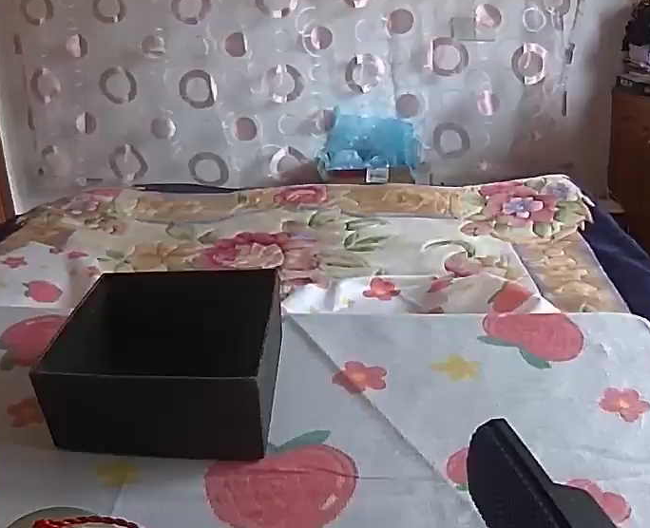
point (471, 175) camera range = 7.2 feet
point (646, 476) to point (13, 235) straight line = 4.3 feet
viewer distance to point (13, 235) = 4.0 feet
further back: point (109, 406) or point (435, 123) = point (435, 123)
